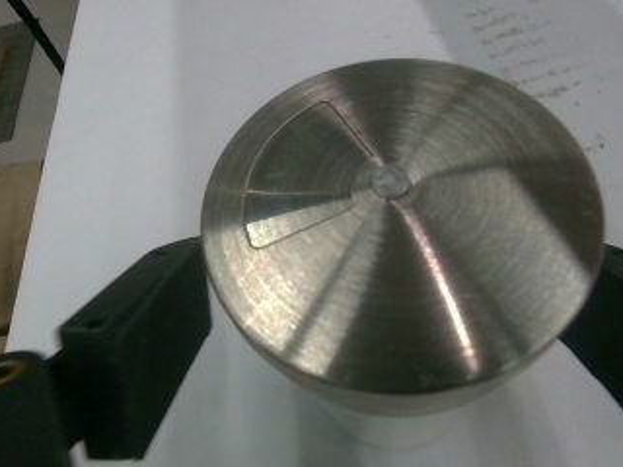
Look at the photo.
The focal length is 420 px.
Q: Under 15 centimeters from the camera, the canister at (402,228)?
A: yes
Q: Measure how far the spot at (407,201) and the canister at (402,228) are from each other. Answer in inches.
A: 0.2 inches
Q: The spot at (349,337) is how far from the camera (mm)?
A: 66 millimeters
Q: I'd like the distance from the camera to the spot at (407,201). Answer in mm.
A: 75 millimeters
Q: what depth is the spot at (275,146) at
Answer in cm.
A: 8.5 centimeters
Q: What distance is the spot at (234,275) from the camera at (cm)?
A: 7.3 centimeters
